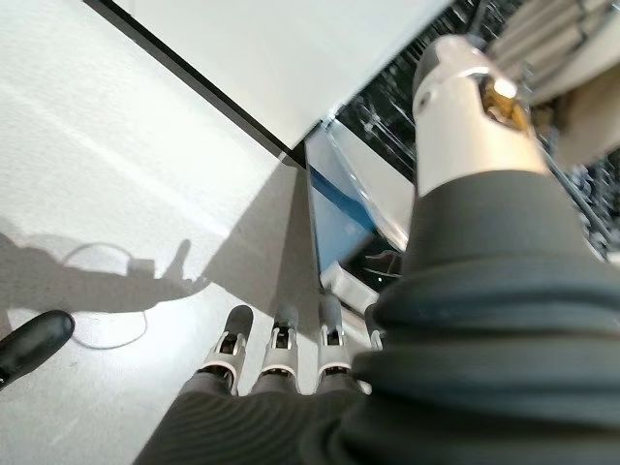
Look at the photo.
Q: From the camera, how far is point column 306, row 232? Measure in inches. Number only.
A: 30.1
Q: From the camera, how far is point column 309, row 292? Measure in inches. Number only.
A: 29.8
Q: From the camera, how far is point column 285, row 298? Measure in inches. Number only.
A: 28.6
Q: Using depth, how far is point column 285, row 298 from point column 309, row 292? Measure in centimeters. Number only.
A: 6.7
